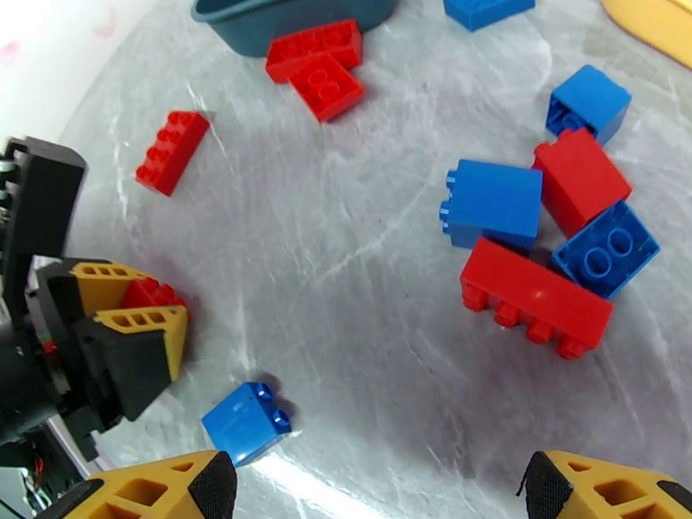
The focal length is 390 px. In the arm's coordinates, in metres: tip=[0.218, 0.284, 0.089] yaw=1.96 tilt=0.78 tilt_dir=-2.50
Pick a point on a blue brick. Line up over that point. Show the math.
Blue brick: pixel (606, 254)
Where the gripper would land: (427, 438)
Offset right in the picture ≈ 0.086 m
Offset up in the picture ≈ 0.074 m
Picture right, in the arm's axes = (cos(yaw), sin(yaw)) = (cos(1.96), sin(1.96)) = (-0.379, 0.925)
Picture up, in the arm's axes = (-sin(yaw), cos(yaw)) = (-0.925, -0.379)
Move = offset right × picture right + offset up × picture up = 0.086 × (-0.379, 0.925) + 0.074 × (-0.925, -0.379) = (-0.101, 0.052) m
Target = tip + move = (0.218, 0.284) + (-0.101, 0.052) = (0.117, 0.336) m
Distance to move = √((-0.101)² + 0.052²) = 0.114 m
Already lined up (within 0.02 m)? 0.114 ≥ 0.02, so no
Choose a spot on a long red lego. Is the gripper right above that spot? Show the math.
Long red lego: pixel (527, 293)
Where the gripper would land: (427, 438)
Offset right in the picture ≈ 0.045 m
Offset up in the picture ≈ 0.057 m
Picture right, in the arm's axes = (cos(yaw), sin(yaw)) = (cos(1.96), sin(1.96)) = (-0.379, 0.925)
Picture up, in the arm's axes = (-sin(yaw), cos(yaw)) = (-0.925, -0.379)
Move = offset right × picture right + offset up × picture up = 0.045 × (-0.379, 0.925) + 0.057 × (-0.925, -0.379) = (-0.070, 0.020) m
Target = tip + move = (0.218, 0.284) + (-0.070, 0.020) = (0.148, 0.304) m
Distance to move = √((-0.070)² + 0.020²) = 0.073 m
Lined up (within 0.02 m)? 0.073 ≥ 0.02, so no
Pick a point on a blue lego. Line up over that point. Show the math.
Blue lego: pixel (245, 424)
Where the gripper would land: (427, 438)
Offset right in the picture ≈ -0.087 m
Offset up in the picture ≈ 0.004 m
Picture right, in the arm's axes = (cos(yaw), sin(yaw)) = (cos(1.96), sin(1.96)) = (-0.379, 0.925)
Picture up, in the arm's axes = (-sin(yaw), cos(yaw)) = (-0.925, -0.379)
Move = offset right × picture right + offset up × picture up = -0.087 × (-0.379, 0.925) + 0.004 × (-0.925, -0.379) = (0.029, -0.082) m
Target = tip + move = (0.218, 0.284) + (0.029, -0.082) = (0.247, 0.202) m
Distance to move = √(0.029² + (-0.082)²) = 0.087 m
Already lined up (within 0.02 m)? 0.087 ≥ 0.02, so no
